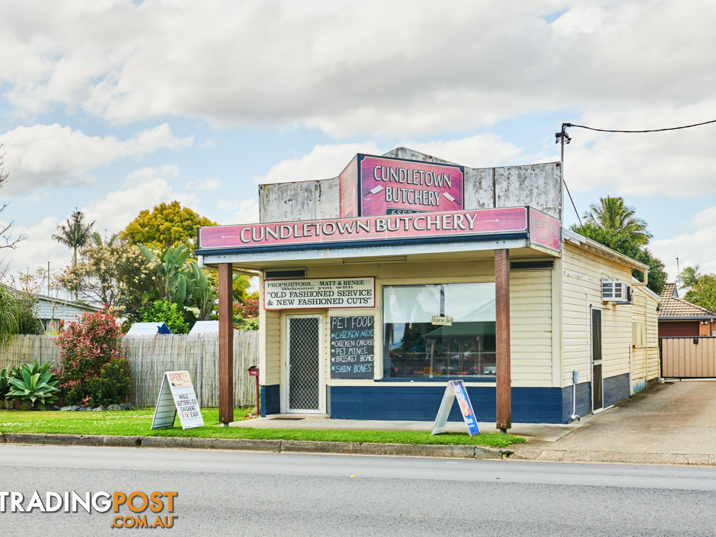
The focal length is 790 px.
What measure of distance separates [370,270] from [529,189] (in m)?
4.03

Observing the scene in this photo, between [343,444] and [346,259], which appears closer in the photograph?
[343,444]

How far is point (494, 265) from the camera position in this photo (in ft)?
50.1

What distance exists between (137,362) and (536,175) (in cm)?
1159

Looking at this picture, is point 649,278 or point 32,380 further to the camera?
point 649,278

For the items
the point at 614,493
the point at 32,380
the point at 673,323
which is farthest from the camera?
the point at 673,323

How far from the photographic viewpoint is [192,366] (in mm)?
21171

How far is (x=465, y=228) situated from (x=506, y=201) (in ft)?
13.0

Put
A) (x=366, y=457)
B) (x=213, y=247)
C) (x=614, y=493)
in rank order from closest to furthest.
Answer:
1. (x=614, y=493)
2. (x=366, y=457)
3. (x=213, y=247)

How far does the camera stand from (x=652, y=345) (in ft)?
87.6

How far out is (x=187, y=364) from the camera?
21.3 meters

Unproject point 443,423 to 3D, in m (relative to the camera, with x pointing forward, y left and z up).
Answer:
(13.29, -1.43, -2.60)

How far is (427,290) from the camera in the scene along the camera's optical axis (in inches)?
630

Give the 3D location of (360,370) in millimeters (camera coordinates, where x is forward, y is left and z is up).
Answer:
(16423, -54, -2108)

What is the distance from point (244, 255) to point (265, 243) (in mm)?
607

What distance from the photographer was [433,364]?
1588 centimetres

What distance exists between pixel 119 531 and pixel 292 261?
9663 millimetres

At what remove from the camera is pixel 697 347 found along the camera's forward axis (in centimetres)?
3023

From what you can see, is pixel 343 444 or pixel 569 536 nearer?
pixel 569 536

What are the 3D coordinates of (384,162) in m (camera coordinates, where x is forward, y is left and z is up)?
(17.01, -0.57, 2.26)

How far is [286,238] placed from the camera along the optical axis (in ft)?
49.9

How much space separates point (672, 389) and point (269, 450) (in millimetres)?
15814

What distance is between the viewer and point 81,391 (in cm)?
2040
